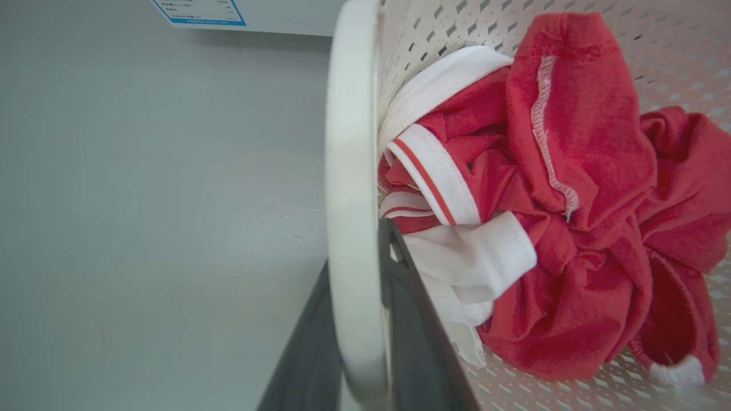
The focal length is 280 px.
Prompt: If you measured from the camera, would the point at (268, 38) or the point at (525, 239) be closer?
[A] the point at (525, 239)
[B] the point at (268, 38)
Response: A

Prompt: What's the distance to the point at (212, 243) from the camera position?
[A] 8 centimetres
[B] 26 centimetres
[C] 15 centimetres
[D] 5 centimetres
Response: B

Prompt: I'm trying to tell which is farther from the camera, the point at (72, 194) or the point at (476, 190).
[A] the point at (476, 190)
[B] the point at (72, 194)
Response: B

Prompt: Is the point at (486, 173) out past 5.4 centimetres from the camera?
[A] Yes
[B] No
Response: A

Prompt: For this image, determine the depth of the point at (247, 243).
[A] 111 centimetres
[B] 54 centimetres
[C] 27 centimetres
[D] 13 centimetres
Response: C

